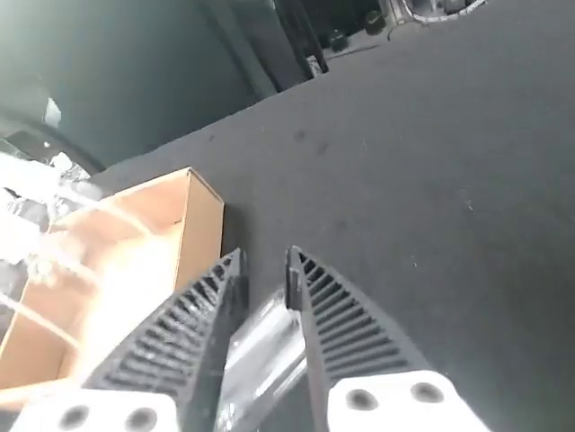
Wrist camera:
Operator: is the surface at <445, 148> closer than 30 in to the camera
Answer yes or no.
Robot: Yes.
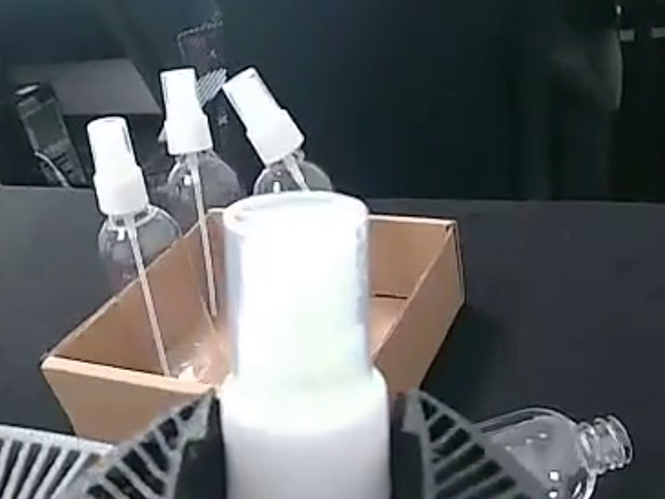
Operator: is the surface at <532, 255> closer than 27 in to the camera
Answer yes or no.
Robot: Yes.
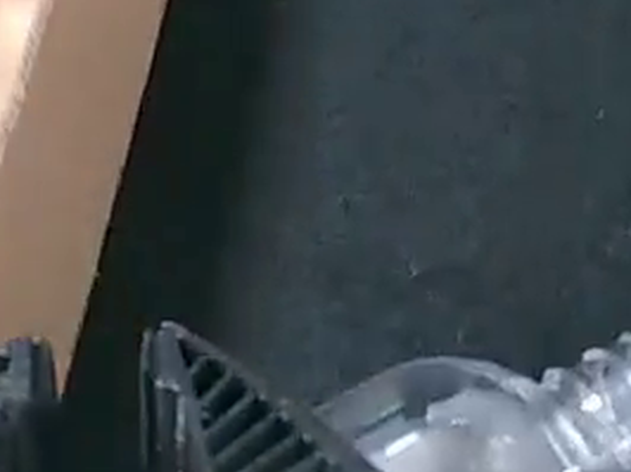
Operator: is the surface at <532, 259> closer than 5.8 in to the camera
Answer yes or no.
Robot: No.
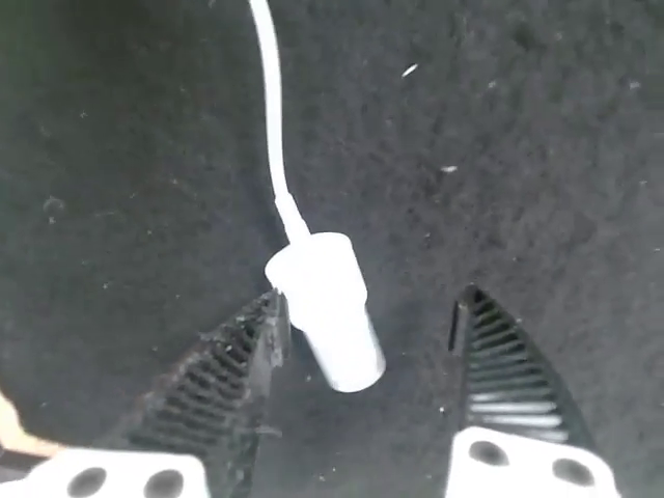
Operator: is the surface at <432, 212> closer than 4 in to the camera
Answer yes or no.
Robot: No.
